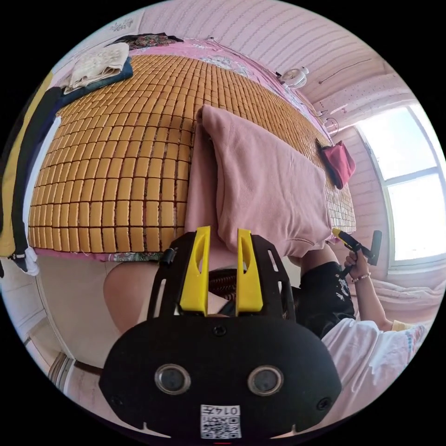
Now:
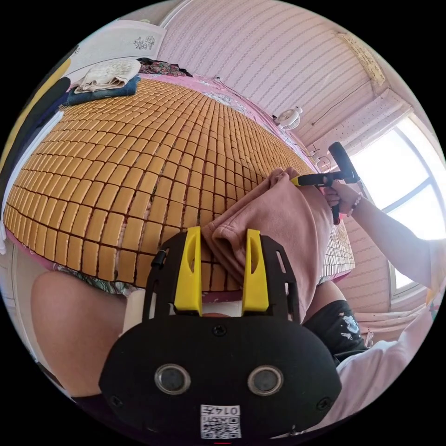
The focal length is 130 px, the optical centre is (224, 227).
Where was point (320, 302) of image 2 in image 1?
[319, 257]
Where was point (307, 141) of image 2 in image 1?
[314, 99]
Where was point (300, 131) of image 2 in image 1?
[307, 88]
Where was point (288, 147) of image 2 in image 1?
[295, 109]
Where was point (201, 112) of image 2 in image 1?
[206, 85]
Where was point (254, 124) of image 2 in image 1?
[259, 87]
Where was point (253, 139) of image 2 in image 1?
[260, 106]
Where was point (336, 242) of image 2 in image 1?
[337, 205]
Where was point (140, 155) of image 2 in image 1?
[166, 145]
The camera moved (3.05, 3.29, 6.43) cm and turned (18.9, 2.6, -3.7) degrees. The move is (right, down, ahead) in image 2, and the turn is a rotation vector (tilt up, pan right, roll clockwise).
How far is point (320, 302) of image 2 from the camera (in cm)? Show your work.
Same point in image 1: (319, 257)
Lens distortion: too large to triangulate
Depth ≈ 32.3 cm
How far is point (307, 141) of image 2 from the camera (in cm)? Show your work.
Same point in image 1: (314, 99)
Lens distortion: too large to triangulate
Depth ≈ 163.7 cm
